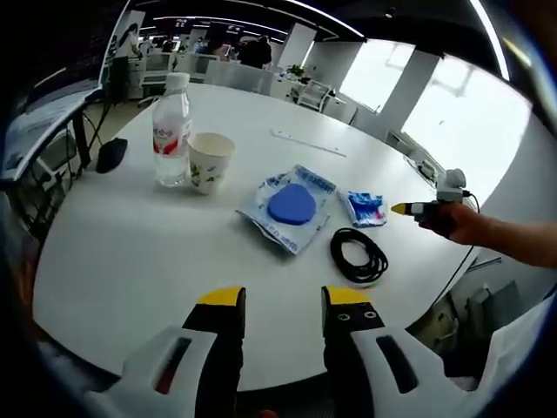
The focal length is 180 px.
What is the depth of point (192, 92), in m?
0.64
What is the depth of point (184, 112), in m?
0.19
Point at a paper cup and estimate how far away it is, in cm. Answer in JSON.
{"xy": [204, 154], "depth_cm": 21.7}
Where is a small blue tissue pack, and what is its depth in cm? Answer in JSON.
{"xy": [287, 225], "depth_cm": 28.4}
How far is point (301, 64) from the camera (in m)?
4.28
